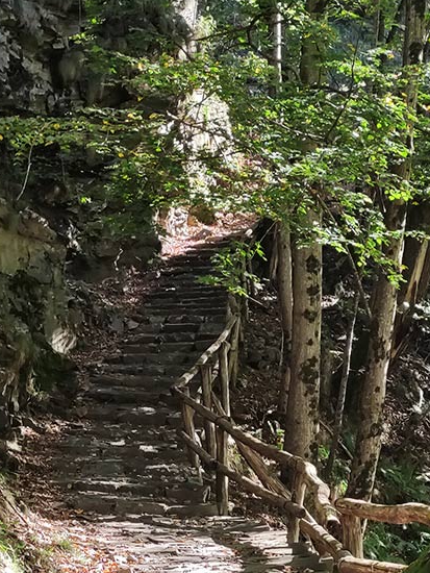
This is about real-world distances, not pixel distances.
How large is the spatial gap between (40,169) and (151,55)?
3374 millimetres

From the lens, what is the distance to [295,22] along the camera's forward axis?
9.26 metres

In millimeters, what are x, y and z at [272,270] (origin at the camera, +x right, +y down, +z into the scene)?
(1135, -290, 17110)

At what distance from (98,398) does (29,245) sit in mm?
2345

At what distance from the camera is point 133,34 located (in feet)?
49.4

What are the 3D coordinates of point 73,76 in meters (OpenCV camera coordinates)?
(-2.48, -3.63, 16.02)

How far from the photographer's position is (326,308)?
55.0 ft

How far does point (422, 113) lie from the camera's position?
1096cm

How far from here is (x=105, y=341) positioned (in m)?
14.1

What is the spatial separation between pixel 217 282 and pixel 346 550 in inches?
257

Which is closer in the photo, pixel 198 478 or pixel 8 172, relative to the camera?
pixel 198 478

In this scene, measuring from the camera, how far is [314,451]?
12150 mm

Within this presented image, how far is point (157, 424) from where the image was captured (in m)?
11.9

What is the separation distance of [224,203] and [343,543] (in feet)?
14.1

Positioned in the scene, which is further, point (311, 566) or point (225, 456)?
point (225, 456)

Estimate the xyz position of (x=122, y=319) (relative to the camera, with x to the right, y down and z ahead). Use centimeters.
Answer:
(-157, 58, 1481)

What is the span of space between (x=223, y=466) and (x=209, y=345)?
400cm

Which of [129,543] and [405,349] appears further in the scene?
[405,349]

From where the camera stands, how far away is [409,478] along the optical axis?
14.0 m

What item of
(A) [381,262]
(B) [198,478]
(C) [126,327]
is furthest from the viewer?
(C) [126,327]

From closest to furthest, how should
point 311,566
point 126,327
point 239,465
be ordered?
point 311,566, point 239,465, point 126,327

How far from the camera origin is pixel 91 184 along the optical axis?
15240 millimetres

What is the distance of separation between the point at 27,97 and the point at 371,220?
8365mm
